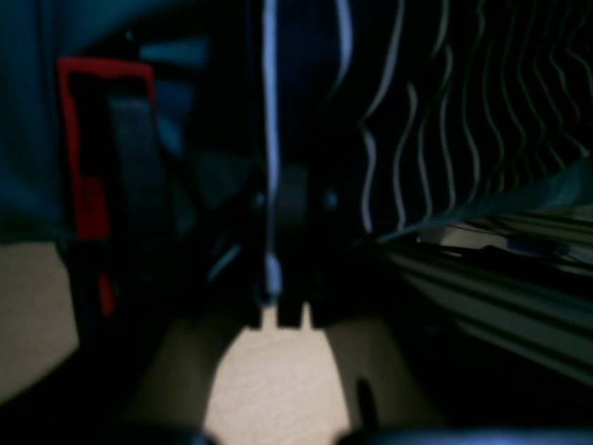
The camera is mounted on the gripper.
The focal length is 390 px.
### Which has more distance from the camera: point [52, 84] or point [310, 59]? Tell me briefly.
I'd go with point [310, 59].

### How far into the scene is point [160, 3], counting from the camera? A rough figure will do. Tell me briefly.
0.12 m.

### Report the depth value at point [504, 324]. A rough figure will do. Tell me briefly.
Looks like 0.38 m.

